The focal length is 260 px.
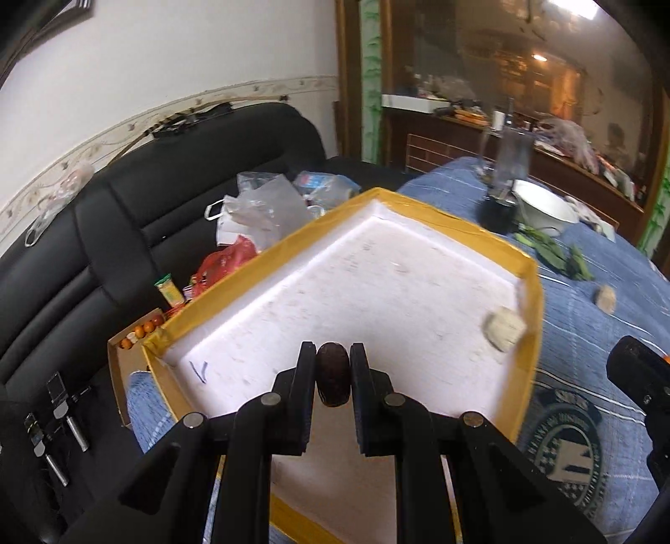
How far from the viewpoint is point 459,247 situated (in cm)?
28.1

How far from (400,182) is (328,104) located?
75.6cm

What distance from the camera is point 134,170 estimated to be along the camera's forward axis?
1.833 ft

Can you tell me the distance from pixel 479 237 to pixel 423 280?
0.301ft

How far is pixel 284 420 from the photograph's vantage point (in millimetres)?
72

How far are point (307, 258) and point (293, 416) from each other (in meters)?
0.20

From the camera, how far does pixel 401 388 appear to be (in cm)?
17.4

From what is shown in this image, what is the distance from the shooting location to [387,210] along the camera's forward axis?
0.32m

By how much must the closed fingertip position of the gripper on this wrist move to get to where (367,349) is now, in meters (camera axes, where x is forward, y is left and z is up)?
(0.068, -0.028, -0.018)

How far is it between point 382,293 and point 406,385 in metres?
0.09

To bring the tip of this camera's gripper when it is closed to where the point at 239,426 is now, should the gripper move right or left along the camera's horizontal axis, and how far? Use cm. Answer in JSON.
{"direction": "left", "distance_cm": 2.7}

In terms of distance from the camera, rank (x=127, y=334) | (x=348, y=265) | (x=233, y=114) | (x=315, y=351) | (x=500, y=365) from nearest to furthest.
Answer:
1. (x=315, y=351)
2. (x=500, y=365)
3. (x=348, y=265)
4. (x=127, y=334)
5. (x=233, y=114)

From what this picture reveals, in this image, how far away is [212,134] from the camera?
0.72 metres

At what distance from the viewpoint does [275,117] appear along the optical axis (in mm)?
869

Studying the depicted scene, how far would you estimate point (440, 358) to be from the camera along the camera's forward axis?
19.1 cm

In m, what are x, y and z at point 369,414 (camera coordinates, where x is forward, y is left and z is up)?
(0.074, -0.012, -0.042)

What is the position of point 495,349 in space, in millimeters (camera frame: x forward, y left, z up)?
(192, -145, -59)

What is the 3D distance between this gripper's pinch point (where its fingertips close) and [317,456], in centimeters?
7.8

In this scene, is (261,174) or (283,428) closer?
(283,428)

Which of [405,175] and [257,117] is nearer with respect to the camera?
[257,117]

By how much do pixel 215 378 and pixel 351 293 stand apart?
0.14 metres

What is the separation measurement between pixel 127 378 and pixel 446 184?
2.811 feet

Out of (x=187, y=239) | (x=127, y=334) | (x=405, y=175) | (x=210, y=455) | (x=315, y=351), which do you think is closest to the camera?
(x=210, y=455)

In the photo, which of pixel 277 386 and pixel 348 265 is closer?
pixel 277 386

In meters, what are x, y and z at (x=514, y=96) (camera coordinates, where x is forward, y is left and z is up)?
(0.634, -0.736, 0.755)

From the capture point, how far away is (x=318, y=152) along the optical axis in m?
1.08

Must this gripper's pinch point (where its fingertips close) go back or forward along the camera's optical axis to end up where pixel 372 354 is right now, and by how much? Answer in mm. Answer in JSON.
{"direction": "forward", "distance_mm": 66}
